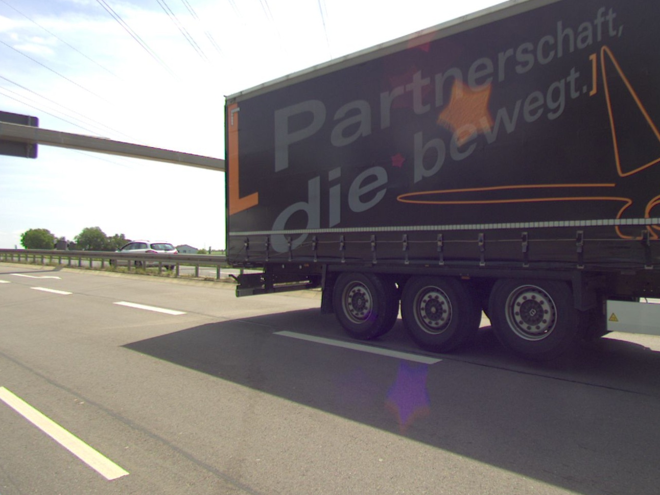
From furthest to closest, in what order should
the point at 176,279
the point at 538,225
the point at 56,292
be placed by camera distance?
1. the point at 176,279
2. the point at 56,292
3. the point at 538,225

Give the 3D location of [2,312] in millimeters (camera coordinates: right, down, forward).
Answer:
(-6731, 1291, 11327)

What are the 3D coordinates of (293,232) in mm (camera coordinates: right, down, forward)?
(-548, -237, 8057)

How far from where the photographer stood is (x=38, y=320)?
1004 centimetres

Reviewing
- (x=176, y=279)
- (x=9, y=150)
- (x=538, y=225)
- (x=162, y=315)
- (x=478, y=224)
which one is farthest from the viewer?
(x=9, y=150)

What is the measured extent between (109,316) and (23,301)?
4.34 m

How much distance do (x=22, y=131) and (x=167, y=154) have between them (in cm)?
696

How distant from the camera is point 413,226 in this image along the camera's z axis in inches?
248

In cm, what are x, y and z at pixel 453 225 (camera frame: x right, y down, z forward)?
(145, -26, 587)

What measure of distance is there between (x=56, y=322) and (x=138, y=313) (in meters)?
1.41

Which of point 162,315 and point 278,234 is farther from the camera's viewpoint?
point 162,315

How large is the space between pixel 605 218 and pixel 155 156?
2808cm

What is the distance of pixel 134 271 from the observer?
2273 cm

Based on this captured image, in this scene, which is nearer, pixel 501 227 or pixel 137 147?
pixel 501 227

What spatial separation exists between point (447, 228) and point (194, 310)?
6.53 meters

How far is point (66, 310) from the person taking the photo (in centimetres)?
1139

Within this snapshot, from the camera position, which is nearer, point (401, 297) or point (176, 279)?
point (401, 297)

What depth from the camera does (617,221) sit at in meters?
4.58

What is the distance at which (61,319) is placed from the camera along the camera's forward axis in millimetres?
10059

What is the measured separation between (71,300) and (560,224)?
12024mm

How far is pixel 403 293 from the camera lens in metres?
6.84

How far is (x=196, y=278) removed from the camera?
1806cm

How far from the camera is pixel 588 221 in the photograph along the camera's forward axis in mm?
4776
